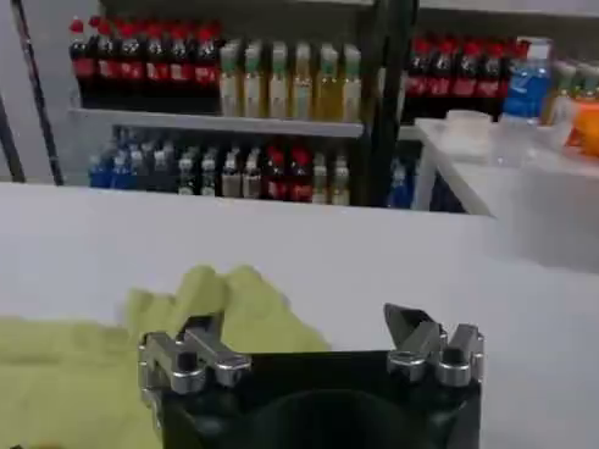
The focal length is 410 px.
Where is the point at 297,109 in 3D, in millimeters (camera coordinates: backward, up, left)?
(-1190, 337, 8)

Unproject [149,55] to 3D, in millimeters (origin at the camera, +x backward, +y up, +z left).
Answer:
(-1149, 479, 427)

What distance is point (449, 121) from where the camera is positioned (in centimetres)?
93.5

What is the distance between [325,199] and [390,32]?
1.689 ft

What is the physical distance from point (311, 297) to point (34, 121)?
6.328 ft

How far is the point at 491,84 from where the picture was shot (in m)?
1.159

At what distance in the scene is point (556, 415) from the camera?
27.0 cm

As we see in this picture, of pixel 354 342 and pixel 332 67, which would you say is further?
pixel 332 67

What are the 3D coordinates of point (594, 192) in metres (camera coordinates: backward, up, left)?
(-0.653, 0.052, -0.479)

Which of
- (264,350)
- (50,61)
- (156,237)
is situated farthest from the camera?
(50,61)

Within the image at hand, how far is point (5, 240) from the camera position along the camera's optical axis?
1.398 feet

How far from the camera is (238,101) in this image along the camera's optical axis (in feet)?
3.912

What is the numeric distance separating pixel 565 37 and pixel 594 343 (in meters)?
1.401

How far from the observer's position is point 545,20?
132.4 cm

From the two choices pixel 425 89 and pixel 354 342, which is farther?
pixel 425 89

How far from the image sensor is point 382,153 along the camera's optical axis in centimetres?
113.7

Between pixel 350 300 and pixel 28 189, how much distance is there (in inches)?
18.21

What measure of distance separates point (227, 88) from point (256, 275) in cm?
92.2

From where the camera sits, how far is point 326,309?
35.7 centimetres

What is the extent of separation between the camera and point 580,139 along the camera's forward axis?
2.793 feet

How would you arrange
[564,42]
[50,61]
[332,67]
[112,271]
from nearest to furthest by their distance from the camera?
[112,271] < [332,67] < [564,42] < [50,61]

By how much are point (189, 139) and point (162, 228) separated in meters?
1.028
